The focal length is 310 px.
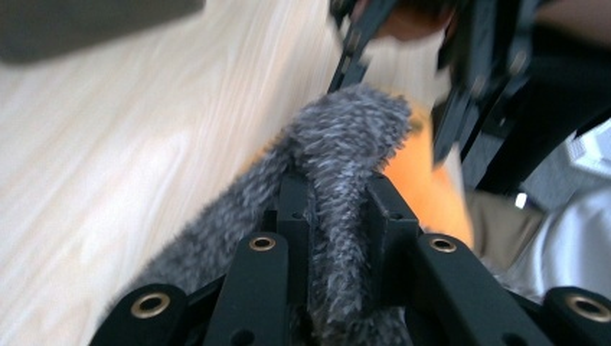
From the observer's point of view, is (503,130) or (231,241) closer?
(231,241)

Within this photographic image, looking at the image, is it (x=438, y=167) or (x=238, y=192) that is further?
(x=438, y=167)

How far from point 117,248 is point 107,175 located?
2.21 inches

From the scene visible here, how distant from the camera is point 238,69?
0.295 meters

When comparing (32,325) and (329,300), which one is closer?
(329,300)

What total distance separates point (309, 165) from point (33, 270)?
0.186m

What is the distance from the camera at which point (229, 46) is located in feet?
1.021

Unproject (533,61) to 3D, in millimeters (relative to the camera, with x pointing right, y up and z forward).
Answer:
(222, 109, 302)

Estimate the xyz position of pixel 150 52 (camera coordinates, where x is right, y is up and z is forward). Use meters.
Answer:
(-0.144, 0.112, 0.288)

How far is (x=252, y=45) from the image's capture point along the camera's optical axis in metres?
0.318

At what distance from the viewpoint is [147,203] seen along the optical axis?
210 mm

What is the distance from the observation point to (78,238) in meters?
0.191

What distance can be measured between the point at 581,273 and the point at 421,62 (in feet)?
0.852

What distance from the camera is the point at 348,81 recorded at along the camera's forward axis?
0.151 m

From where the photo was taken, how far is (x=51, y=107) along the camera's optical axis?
9.39 inches

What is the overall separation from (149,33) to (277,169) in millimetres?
280

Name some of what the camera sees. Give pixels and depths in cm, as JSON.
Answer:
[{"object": "orange plush", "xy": [424, 179], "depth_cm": 12.0}]

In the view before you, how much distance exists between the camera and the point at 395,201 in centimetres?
8.4
